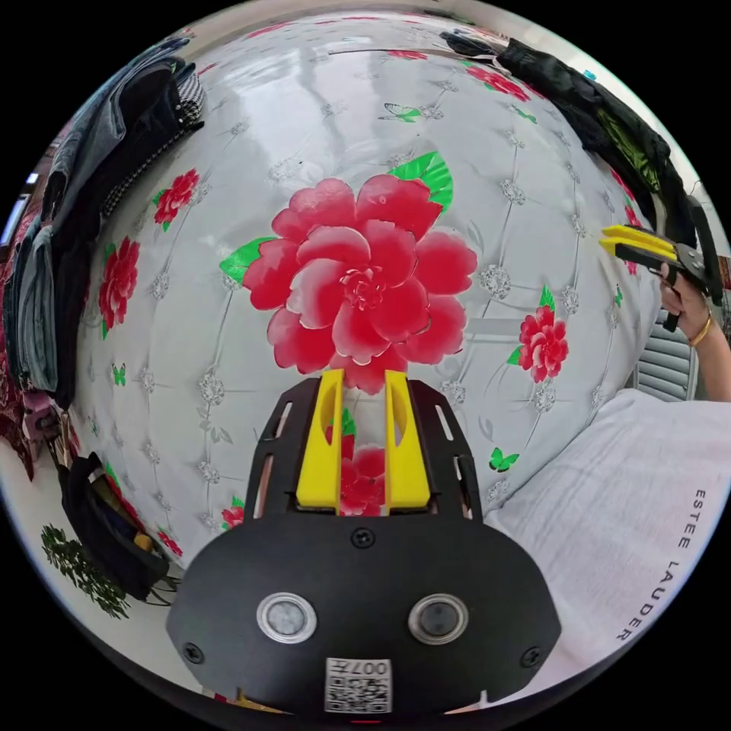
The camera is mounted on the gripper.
The distance between the lens and the surface at (379,382) is 253 millimeters.
The distance between the lens and the surface at (393,365) is 250 millimeters.
